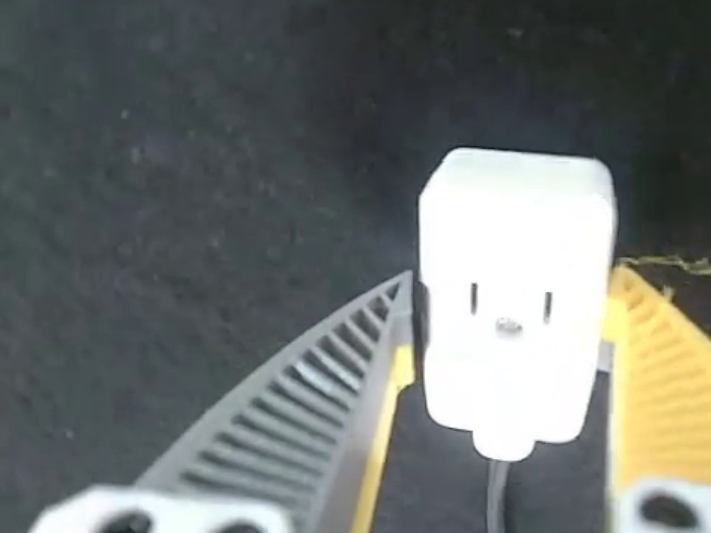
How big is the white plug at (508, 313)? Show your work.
Actual span ~ 5.6 cm
Opposite edges: (497, 458), (522, 154)
Span in pixels = sqrt((522 - 497)**2 + (458 - 154)**2) = 305 px
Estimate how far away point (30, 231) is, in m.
0.134
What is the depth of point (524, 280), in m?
0.111
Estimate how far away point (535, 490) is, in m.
0.152
